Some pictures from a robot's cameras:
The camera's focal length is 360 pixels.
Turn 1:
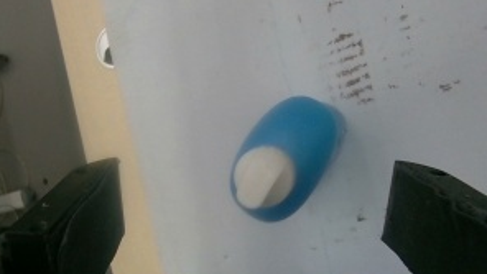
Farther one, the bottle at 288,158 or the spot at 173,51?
The spot at 173,51

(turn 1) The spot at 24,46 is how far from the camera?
132.0cm

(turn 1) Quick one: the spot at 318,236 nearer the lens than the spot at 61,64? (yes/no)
Yes

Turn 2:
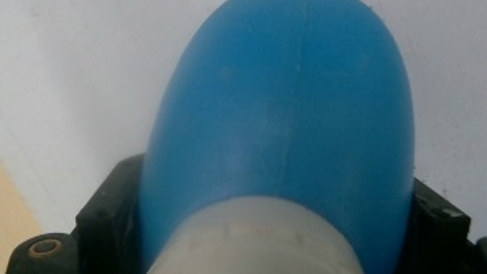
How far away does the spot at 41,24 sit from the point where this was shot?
22.6cm

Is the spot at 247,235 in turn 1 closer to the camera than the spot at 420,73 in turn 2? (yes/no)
No

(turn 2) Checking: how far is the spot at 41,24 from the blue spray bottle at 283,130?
21.8cm

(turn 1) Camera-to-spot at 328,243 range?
37.5cm

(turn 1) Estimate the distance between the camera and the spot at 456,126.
33.8cm

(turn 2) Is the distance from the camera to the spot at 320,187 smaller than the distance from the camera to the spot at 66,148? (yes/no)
Yes

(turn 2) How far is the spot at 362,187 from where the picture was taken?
7.7cm

